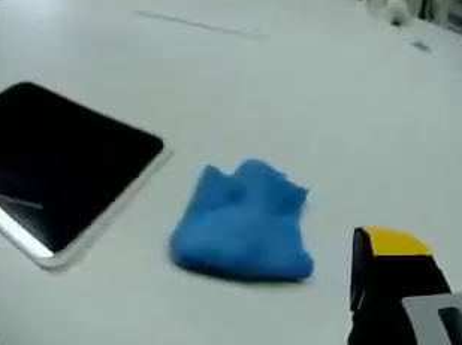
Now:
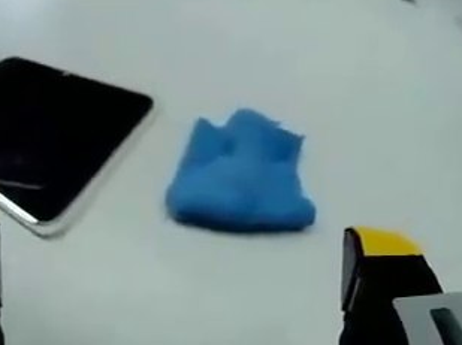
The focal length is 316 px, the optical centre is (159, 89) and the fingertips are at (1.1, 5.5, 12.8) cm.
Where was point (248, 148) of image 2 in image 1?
[254, 199]
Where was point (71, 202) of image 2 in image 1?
[76, 237]
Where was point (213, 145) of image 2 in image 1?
[219, 193]
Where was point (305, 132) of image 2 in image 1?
[310, 184]
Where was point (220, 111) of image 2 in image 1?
[229, 160]
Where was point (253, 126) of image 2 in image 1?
[260, 177]
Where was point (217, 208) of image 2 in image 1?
[220, 256]
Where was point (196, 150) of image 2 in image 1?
[203, 197]
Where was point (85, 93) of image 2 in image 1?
[97, 128]
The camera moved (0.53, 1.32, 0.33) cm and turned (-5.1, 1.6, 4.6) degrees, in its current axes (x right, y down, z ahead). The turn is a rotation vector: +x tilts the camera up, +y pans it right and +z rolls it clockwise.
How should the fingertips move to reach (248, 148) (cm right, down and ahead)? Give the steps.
Same point in image 1: (254, 199)
Lens distortion: too large to triangulate
Depth ≈ 21.9 cm
Right of the camera ≈ 6.4 cm
Down from the camera ≈ 4.3 cm
Offset = (right, down, depth) − fingertips = (6.4, 4.3, 21.9) − (1.1, 5.5, 12.8) = (5.3, -1.2, 9.1) cm
Between the fingers? no
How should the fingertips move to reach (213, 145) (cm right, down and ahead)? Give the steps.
Same point in image 1: (219, 193)
Lens distortion: too large to triangulate
Depth ≈ 23.6 cm
Right of the camera = (x − centre x) × depth ÷ focal length = (213 − 159) × 23.6 ÷ 316 = 4.0 cm
Down from the camera = (y − centre y) × depth ÷ focal length = (145 − 89) × 23.6 ÷ 316 = 4.2 cm
Offset = (right, down, depth) − fingertips = (4.0, 4.2, 23.6) − (1.1, 5.5, 12.8) = (2.9, -1.3, 10.8) cm
Between the fingers? no
